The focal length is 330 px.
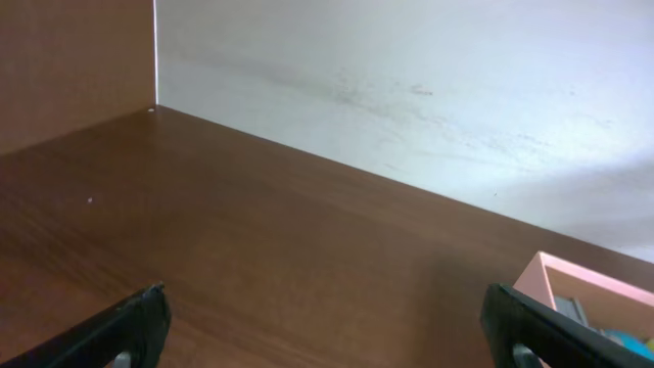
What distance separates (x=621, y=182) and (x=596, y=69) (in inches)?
7.55

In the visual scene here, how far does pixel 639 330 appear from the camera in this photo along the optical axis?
0.327 meters

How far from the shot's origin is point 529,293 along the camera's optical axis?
0.322m

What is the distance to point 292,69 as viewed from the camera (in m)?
0.605

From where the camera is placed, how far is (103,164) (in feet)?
1.614

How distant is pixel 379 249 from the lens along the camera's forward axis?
1.483ft

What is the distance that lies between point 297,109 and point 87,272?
42.5 centimetres

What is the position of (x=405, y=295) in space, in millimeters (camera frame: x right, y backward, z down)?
(89, -387, 130)

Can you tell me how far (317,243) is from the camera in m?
0.437

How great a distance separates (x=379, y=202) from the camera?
0.555 meters

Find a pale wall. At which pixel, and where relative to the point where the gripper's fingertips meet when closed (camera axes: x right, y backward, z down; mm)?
(410, 83), offset (138, -462, -204)

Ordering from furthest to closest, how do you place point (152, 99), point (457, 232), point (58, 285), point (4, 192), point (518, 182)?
point (152, 99) → point (518, 182) → point (457, 232) → point (4, 192) → point (58, 285)

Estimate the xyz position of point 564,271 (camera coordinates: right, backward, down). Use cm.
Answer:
(23.6, -32.8, 8.6)

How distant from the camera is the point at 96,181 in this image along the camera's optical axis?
453 mm

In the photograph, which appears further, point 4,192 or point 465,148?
point 465,148

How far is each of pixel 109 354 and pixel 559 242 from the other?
662 mm

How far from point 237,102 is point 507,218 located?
22.00 inches

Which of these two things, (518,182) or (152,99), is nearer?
(518,182)
